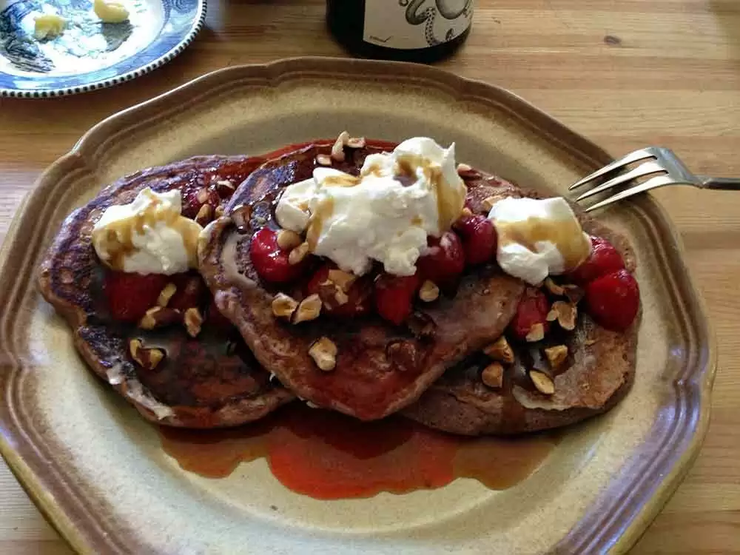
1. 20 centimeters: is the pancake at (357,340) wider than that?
No
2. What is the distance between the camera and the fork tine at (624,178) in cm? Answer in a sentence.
The distance from the camera to the fork tine at (624,178) is 44 centimeters.
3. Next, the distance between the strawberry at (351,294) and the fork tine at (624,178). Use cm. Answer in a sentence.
The direct distance between the strawberry at (351,294) and the fork tine at (624,178) works out to 15 centimeters.
